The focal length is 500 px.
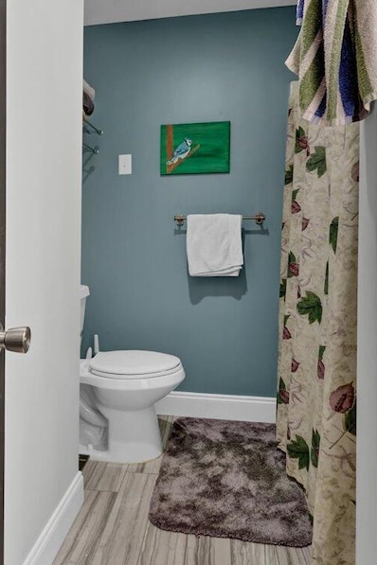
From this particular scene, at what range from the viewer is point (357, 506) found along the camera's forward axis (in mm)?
1164

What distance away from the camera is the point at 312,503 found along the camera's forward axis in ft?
6.08

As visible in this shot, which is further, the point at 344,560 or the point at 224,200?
the point at 224,200

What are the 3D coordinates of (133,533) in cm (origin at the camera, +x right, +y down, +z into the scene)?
(-19, 83, 178)

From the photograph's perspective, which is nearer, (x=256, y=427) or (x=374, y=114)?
(x=374, y=114)

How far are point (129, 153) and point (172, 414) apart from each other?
1470 mm

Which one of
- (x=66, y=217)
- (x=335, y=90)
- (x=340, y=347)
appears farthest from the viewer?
(x=66, y=217)

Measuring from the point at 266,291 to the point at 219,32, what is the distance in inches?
56.4

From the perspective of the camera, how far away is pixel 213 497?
2.01 meters

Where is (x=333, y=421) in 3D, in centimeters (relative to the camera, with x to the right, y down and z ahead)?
(35, 34, 131)

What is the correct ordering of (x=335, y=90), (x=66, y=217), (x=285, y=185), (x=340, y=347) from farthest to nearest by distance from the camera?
(x=285, y=185)
(x=66, y=217)
(x=340, y=347)
(x=335, y=90)

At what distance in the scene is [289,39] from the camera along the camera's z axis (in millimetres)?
2605

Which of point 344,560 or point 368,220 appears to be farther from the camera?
point 344,560

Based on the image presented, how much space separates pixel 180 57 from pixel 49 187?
4.99ft

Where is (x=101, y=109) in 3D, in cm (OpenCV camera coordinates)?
(-49, -99, 273)

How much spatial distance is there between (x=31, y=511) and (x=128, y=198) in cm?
172

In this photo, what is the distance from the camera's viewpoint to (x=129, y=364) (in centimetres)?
226

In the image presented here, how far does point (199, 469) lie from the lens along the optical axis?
2218 millimetres

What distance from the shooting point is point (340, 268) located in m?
1.25

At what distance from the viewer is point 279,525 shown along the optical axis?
73.3 inches

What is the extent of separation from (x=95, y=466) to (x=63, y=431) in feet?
1.89

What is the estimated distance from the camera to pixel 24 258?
134cm

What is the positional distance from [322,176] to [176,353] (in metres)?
1.34
